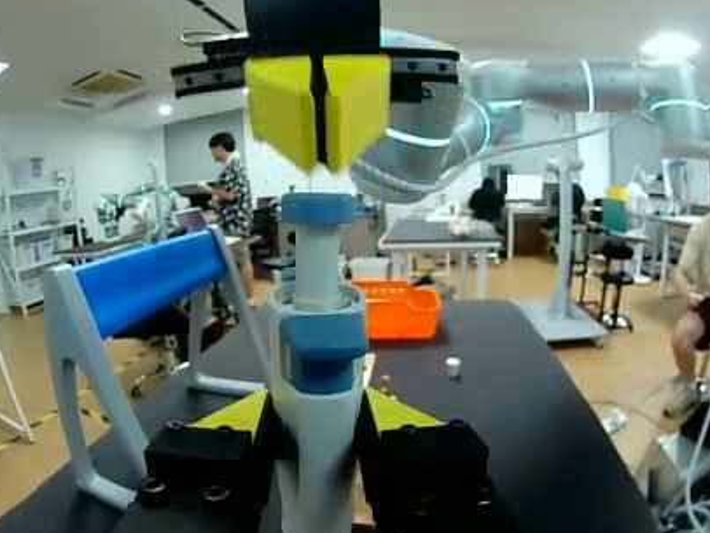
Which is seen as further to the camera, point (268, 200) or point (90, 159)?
point (268, 200)

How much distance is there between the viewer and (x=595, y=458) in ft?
1.112

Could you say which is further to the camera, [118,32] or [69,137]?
[69,137]

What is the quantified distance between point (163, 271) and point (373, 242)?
12.761 feet

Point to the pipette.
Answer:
(322, 395)

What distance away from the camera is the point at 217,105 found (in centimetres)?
522.1

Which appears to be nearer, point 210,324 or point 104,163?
point 210,324

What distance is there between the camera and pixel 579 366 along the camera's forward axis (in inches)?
76.44

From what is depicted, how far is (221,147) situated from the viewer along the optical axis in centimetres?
308.0

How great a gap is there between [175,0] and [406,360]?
9.448 feet

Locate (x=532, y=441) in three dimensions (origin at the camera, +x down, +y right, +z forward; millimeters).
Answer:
(224, 234, 403)

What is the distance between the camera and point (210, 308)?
2.893 metres

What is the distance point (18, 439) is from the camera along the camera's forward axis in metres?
1.152

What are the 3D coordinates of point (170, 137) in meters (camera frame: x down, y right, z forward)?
(-2.360, -3.310, 5.848)

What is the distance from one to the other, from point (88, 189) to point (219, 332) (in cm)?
366.3

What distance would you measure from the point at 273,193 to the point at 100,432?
15.962 ft

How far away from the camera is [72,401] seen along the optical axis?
26.5cm

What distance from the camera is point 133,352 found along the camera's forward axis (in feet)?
7.823
